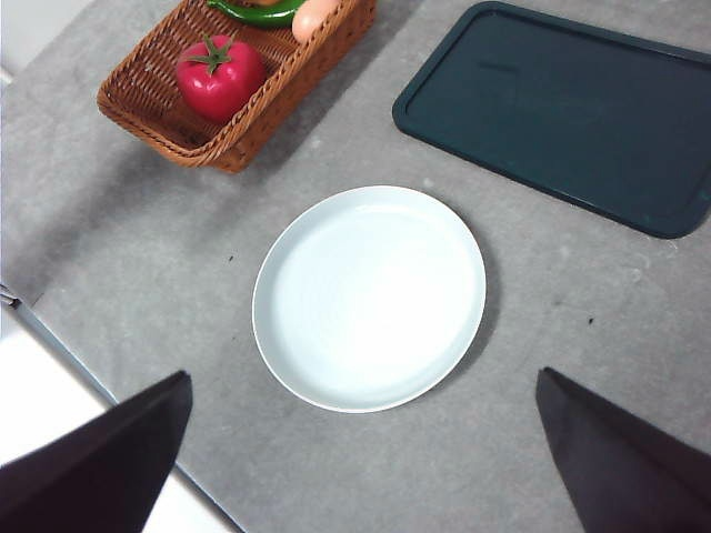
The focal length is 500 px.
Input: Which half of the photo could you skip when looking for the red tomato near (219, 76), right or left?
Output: Right
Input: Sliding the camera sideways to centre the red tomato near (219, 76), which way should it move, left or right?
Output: Left
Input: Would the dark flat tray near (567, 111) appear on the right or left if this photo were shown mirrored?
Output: Left
